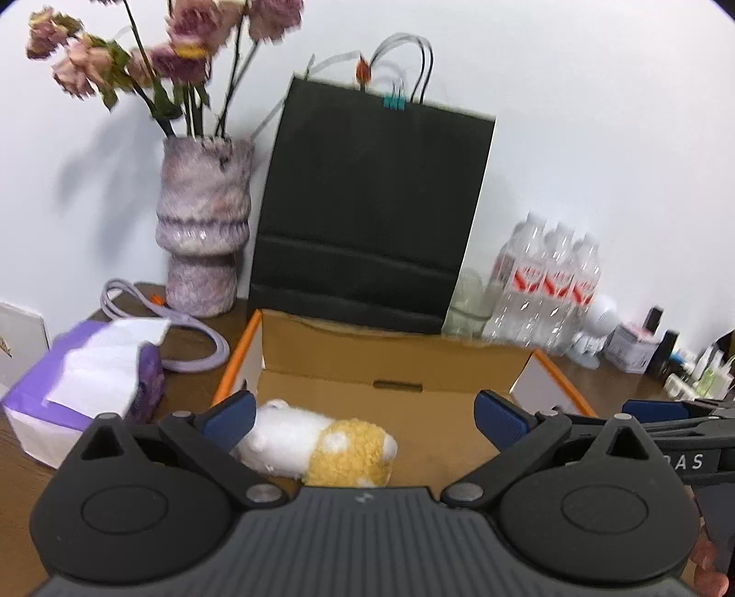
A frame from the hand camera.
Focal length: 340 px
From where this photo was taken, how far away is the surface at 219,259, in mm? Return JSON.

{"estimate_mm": 421}

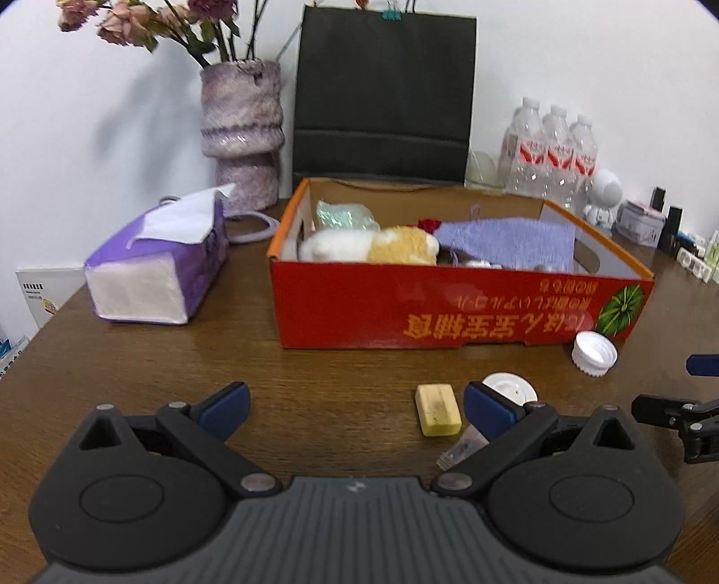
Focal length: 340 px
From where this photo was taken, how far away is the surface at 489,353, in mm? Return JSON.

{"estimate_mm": 239}

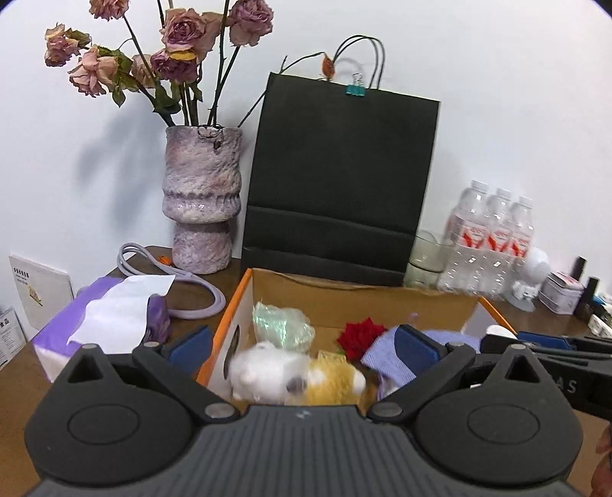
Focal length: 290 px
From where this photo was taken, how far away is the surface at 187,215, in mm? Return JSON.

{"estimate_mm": 400}

